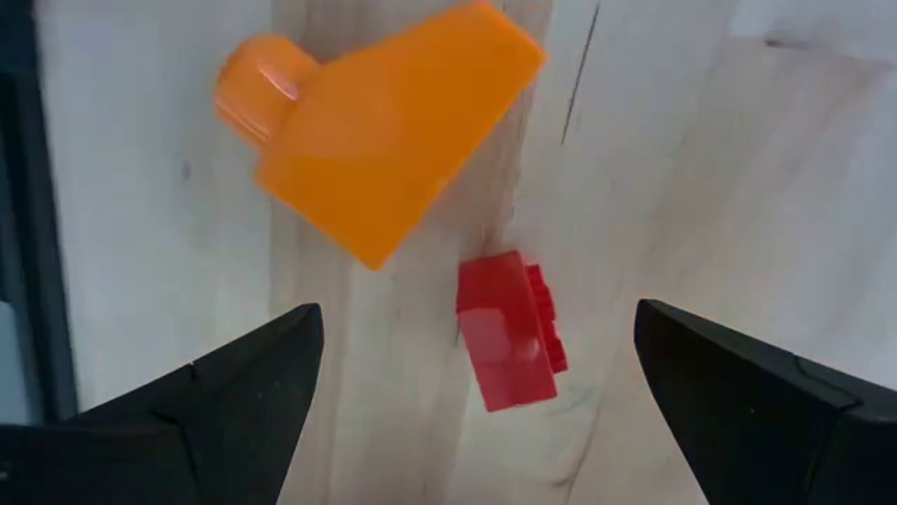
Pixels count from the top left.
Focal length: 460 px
After mirroring the image left-to-right, would the red block seen at <506, 306> sit to the left or right of the orange block seen at <369, 124>?
Left
Swiping on a touchscreen showing this image from the red block seen at <506, 306> straight over to the orange block seen at <369, 124>, would the swipe go right or left?
Left
